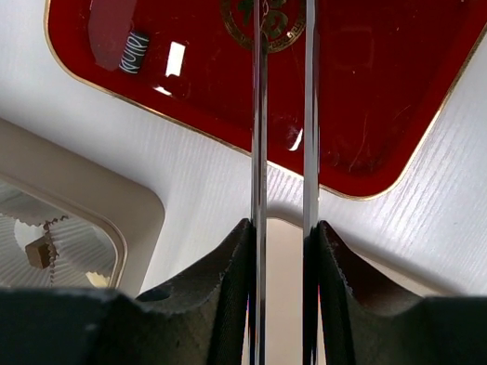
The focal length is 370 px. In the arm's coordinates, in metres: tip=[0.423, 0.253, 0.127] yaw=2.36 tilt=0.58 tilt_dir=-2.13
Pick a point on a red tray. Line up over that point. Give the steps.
Red tray: pixel (402, 32)
Going straight down, the gripper lands at: (306, 169)
Error right in the picture ≈ 0.054 m
Error up in the picture ≈ 0.083 m
Picture right, in the arm's axes = (cos(yaw), sin(yaw)) = (cos(2.36), sin(2.36)) = (-0.710, 0.704)
Picture up, in the arm's axes = (-sin(yaw), cos(yaw)) = (-0.704, -0.710)
Move = error right × picture right + error up × picture up = 0.054 × (-0.710, 0.704) + 0.083 × (-0.704, -0.710) = (-0.097, -0.021) m
Goal = tip + move = (0.423, 0.253) + (-0.097, -0.021) = (0.326, 0.232) m
Distance to move = √((-0.097)² + (-0.021)²) = 0.099 m
Lined up to begin with (within 0.02 m)? 0.099 ≥ 0.02, so no
